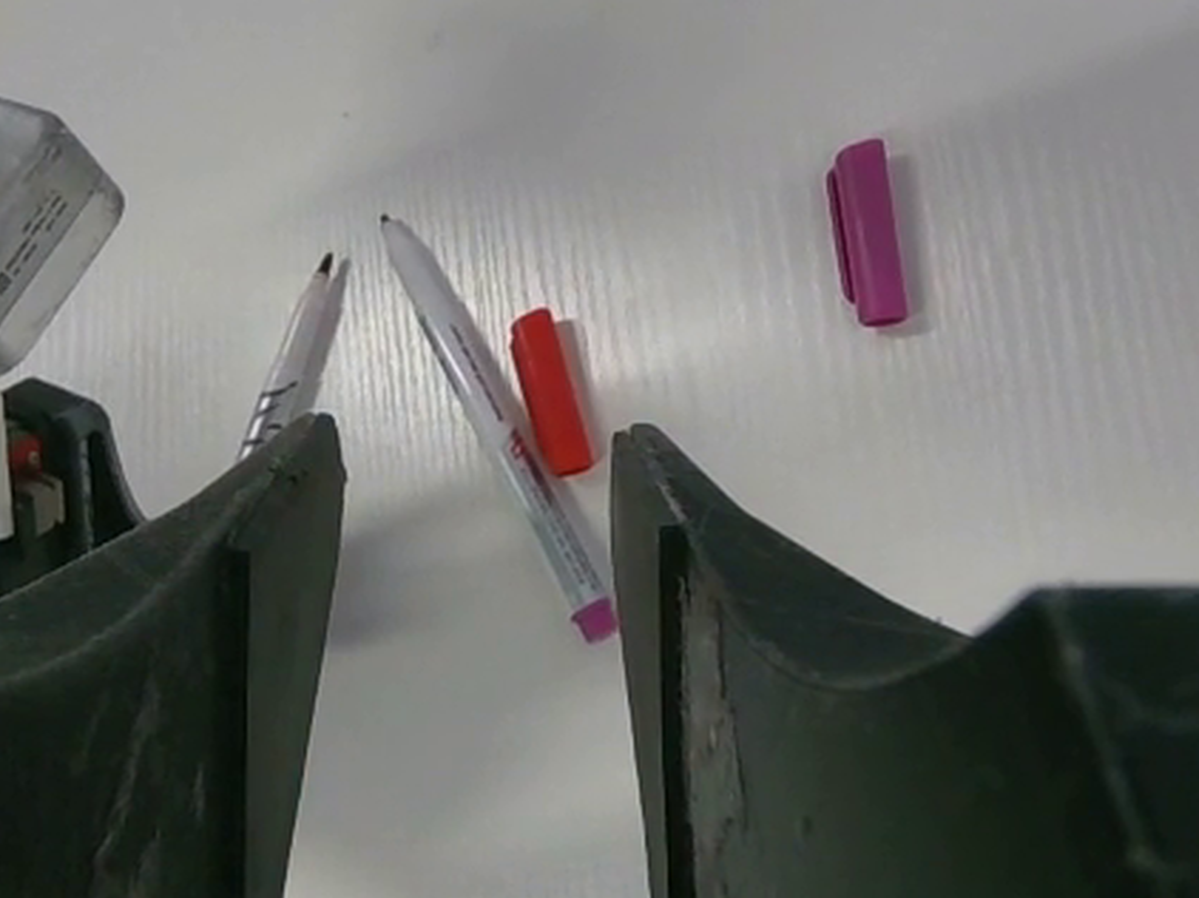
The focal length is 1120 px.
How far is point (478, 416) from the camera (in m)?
0.295
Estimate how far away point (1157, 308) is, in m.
0.230
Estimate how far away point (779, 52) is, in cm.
27.9
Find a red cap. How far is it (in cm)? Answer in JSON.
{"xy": [538, 350], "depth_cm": 28.3}
